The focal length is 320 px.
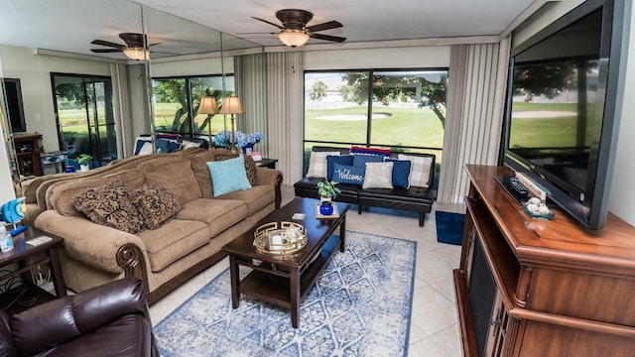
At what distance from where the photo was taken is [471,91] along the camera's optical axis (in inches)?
196

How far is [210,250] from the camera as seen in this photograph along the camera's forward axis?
309 cm

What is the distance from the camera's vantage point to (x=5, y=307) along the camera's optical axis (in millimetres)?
2371

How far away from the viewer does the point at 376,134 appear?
18.7 ft

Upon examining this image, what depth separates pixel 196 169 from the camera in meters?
3.89

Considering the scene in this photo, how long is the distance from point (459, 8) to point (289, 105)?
11.0 feet

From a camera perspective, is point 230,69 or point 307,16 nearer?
point 307,16

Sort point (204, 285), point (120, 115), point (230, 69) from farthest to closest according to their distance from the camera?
point (230, 69)
point (120, 115)
point (204, 285)

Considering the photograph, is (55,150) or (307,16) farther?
(307,16)

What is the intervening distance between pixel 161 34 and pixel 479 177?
375 centimetres

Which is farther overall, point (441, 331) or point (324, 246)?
point (324, 246)

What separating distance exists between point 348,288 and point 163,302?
1529mm

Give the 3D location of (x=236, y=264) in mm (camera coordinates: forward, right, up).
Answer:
(2490, -620, -658)

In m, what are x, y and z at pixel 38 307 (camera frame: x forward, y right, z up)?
(1.61, -1.39, -0.64)

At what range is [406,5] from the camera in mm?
3295

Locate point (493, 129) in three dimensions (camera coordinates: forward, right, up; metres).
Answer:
(4.78, 2.59, 0.72)

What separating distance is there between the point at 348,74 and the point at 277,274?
4.22 meters

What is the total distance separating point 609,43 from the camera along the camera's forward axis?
1.11 meters

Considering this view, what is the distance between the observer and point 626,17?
3.47 ft

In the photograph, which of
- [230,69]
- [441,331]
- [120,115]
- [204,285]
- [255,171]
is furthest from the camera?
[230,69]

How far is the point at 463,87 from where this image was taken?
196 inches

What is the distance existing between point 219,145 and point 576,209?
4571 mm

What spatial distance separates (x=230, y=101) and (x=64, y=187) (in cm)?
235
